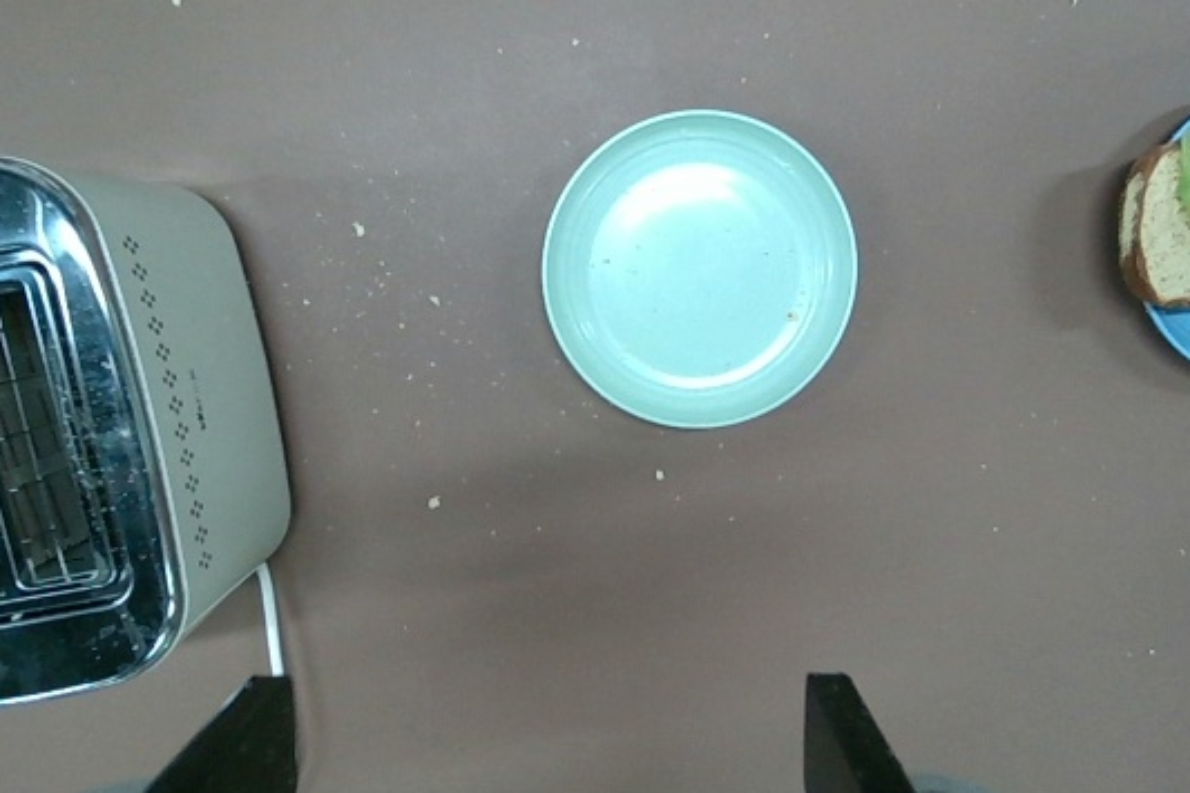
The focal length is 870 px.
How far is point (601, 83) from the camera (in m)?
0.553
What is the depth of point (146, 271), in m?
0.419
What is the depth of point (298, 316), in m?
0.564
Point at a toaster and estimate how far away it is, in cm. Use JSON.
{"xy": [77, 309], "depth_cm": 37.8}
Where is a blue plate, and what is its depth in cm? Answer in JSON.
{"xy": [702, 255], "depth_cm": 56.3}
